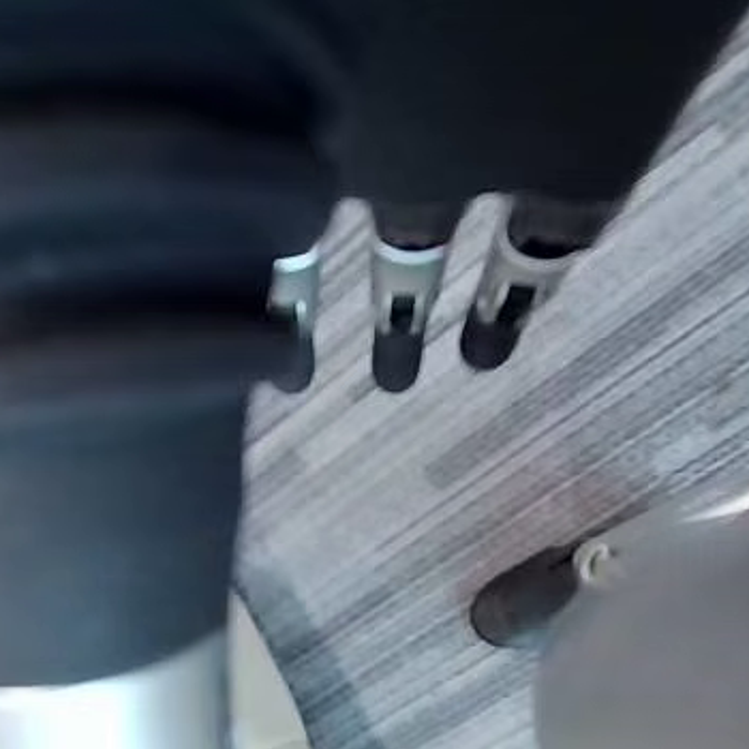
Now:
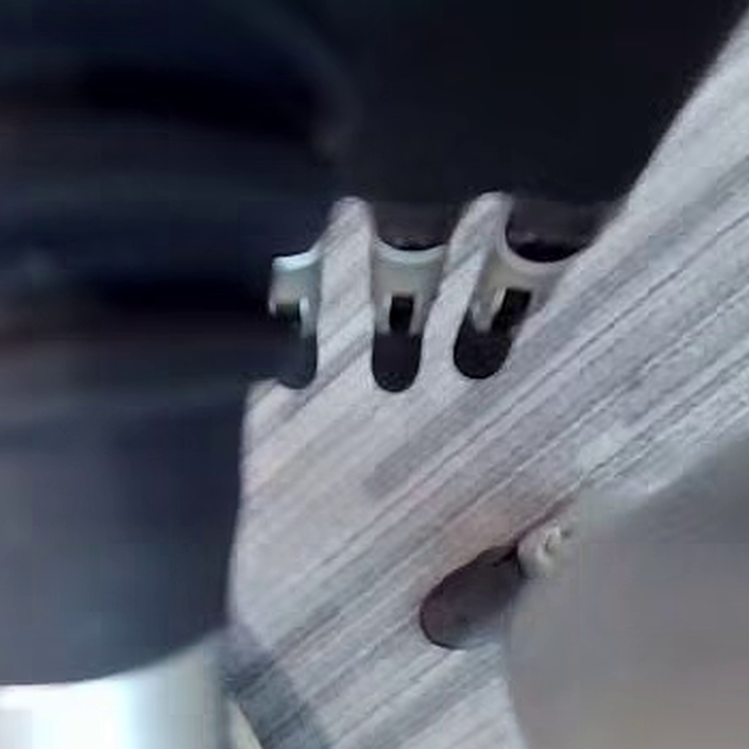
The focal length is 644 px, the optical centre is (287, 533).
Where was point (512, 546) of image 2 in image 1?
[570, 551]
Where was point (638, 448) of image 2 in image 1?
[722, 454]
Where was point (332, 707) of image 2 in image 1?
[375, 689]
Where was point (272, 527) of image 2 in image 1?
[331, 509]
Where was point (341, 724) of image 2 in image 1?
[382, 707]
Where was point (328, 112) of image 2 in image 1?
on the gripper
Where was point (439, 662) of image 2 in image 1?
[486, 657]
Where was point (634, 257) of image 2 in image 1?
[738, 250]
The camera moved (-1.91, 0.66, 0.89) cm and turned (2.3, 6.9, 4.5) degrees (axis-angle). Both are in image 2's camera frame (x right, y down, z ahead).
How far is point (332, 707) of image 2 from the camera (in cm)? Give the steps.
Same point in image 1: (375, 689)
Lens distortion: small
Without the rotation = (375, 689) rotated by (-2.3, -6.9, -4.5) degrees = (310, 711)
Parallax in x = 310 - 332 = -22 px
Pixels from centre = 310 - 287 = 23 px
Depth = (focal length * move right - pixels from centre * move ahead) / parallax = (644 * (-1.91) - 23 * 0.89) / (-22) = (-1230.04 - 20.47) / (-22) = -1250.51 / (-22) = 56.8 cm
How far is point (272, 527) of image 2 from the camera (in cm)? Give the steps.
Same point in image 1: (331, 509)
Lens distortion: small
Without the rotation = (331, 509) rotated by (-2.3, -6.9, -4.5) degrees = (252, 535)
Parallax in x = 252 - 272 = -20 px
Pixels from centre = 252 - 287 = -35 px
Depth = (focal length * move right - pixels from centre * move ahead) / parallax = (644 * (-1.91) - (-35) * 0.89) / (-20) = (-1230.04 - (-31.15)) / (-20) = -1198.89 / (-20) = 59.9 cm
